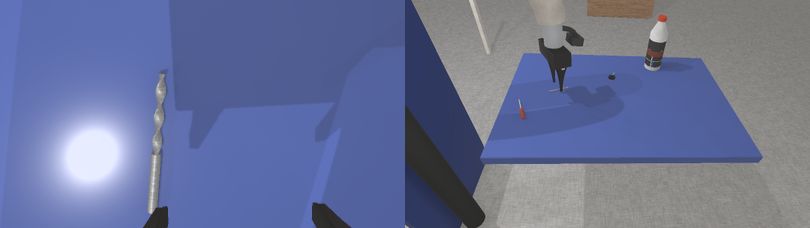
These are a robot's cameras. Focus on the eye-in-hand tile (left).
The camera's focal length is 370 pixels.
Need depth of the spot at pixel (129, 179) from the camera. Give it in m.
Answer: About 0.175 m.
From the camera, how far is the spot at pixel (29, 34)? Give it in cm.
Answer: 15.7 cm or so.
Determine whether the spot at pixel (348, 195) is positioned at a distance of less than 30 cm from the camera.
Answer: yep
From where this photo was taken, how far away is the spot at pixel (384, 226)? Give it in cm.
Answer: Maybe 18.7 cm.
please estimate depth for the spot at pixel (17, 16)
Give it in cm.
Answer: 15.5 cm.
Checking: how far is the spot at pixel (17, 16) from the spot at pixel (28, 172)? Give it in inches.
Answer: Approximately 2.7 in.
